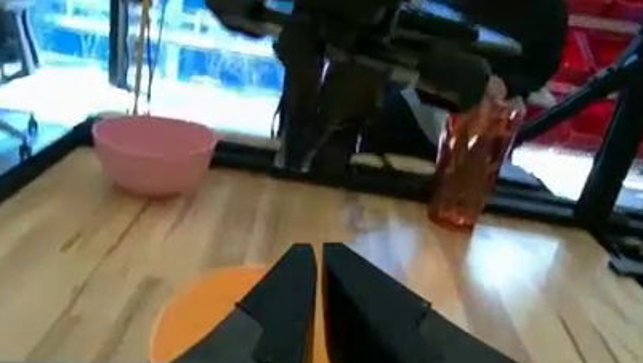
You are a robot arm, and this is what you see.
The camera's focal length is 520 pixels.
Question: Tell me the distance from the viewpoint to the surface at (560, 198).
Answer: Depth: 0.800 m.

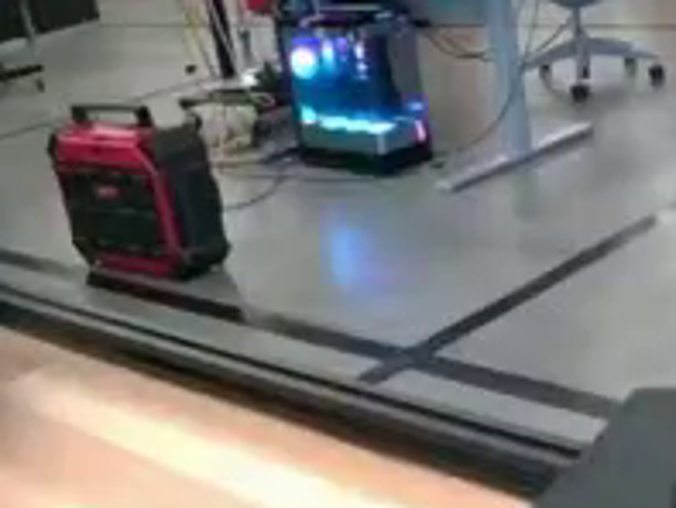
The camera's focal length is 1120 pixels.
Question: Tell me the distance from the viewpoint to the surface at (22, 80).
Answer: Depth: 5.460 m.

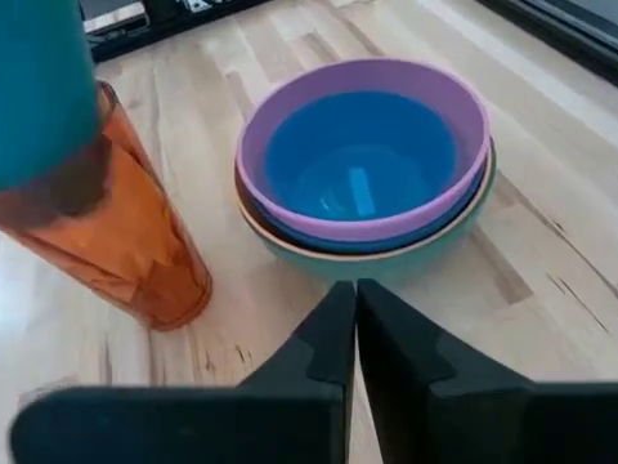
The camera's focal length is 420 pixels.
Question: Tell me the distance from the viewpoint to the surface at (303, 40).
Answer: Depth: 0.529 m.

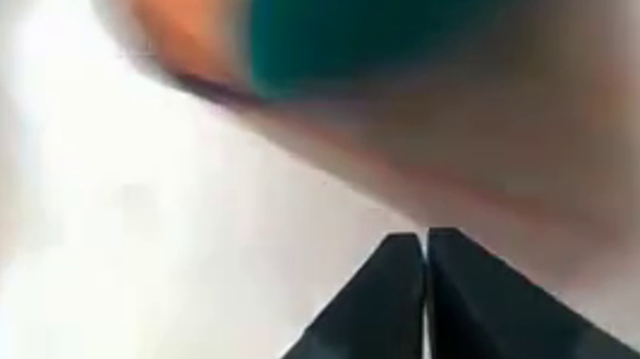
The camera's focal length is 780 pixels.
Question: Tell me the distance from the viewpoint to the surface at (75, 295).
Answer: Depth: 0.306 m.

